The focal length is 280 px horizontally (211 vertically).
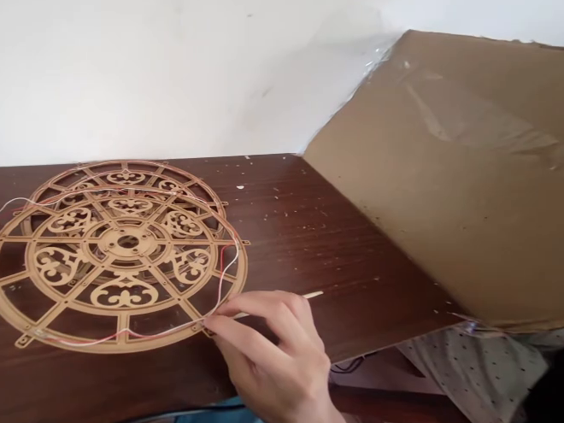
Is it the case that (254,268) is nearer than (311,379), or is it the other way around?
(311,379)

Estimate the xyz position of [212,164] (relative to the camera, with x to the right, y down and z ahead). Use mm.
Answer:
(-116, -109, 468)

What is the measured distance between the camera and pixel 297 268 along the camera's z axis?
1.256 ft

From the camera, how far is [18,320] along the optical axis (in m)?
0.165

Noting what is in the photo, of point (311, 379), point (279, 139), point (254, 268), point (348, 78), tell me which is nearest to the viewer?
point (311, 379)

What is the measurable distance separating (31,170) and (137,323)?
0.317 metres

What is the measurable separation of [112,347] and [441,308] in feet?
1.291

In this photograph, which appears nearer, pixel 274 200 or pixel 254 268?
pixel 254 268

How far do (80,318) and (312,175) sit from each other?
0.477 m

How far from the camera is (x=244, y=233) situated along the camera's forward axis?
38.8 centimetres

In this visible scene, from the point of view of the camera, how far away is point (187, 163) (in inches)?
17.26

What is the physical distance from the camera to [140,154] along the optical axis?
0.393 meters

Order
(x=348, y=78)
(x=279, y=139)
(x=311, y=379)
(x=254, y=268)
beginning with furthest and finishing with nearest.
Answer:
(x=279, y=139), (x=348, y=78), (x=254, y=268), (x=311, y=379)

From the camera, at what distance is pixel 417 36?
416 millimetres

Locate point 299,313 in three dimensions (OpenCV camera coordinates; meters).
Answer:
(0.010, 0.105, 0.246)

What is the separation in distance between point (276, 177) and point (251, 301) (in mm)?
327

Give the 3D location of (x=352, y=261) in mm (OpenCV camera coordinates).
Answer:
(83, 84, 434)

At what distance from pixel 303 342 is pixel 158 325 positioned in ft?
0.425

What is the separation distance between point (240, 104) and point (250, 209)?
0.208m

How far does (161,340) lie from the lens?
200 millimetres

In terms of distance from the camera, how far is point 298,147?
0.573m

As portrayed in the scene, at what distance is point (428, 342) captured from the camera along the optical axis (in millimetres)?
790
